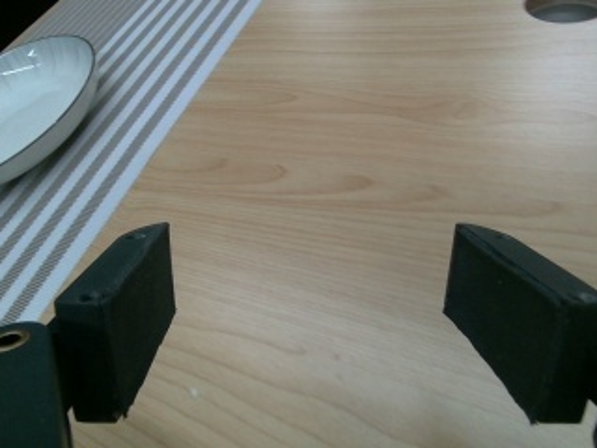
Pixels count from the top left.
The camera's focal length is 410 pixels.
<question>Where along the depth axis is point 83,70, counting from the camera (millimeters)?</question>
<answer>340 mm</answer>
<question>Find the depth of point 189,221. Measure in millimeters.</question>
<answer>230 mm</answer>
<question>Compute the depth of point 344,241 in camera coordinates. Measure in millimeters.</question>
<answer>198 mm</answer>
